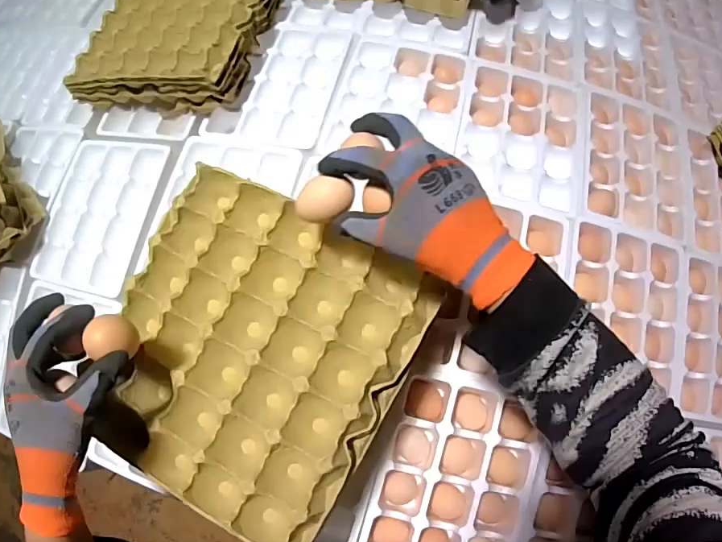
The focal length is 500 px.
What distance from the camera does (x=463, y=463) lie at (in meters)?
0.578

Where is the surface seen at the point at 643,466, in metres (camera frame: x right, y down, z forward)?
(0.210, 0.142, 0.302)

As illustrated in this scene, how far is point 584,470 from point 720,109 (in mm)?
755

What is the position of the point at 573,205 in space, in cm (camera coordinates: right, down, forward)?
(29.2, -9.2, 63.5)

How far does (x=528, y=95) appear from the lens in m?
0.726

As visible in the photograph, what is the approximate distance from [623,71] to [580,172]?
27.4 cm

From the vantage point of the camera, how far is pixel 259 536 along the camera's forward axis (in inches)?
14.91

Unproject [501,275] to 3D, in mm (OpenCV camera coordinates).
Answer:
(98, 3, 335)

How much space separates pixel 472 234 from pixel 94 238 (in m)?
0.564

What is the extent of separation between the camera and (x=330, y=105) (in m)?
0.697

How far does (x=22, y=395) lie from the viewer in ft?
0.950

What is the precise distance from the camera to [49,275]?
636 millimetres

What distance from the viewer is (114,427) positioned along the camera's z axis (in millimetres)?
390

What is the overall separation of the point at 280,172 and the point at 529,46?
0.475m

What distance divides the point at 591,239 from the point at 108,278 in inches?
26.78

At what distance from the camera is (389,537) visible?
21.42 inches

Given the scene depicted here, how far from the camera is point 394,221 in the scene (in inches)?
13.94
